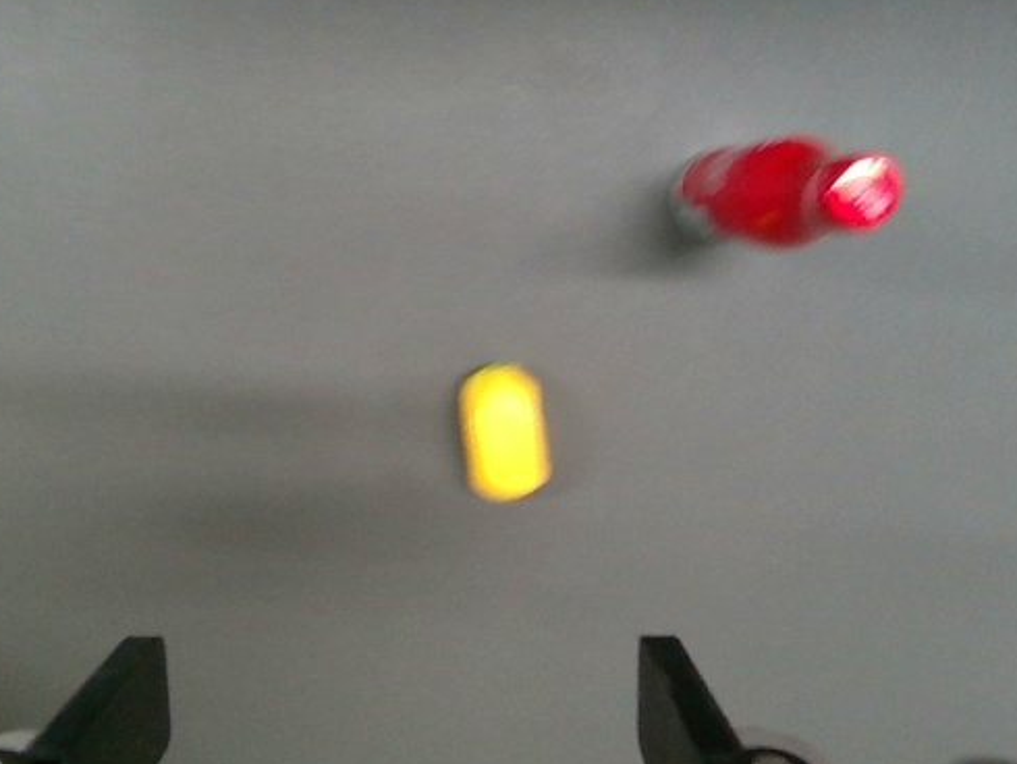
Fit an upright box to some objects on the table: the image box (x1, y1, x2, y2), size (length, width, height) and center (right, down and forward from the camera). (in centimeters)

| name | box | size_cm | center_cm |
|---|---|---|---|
| red bottle | [672, 137, 903, 247] | [4.3, 4.3, 18.2] | [11.6, -9.1, 39.0] |

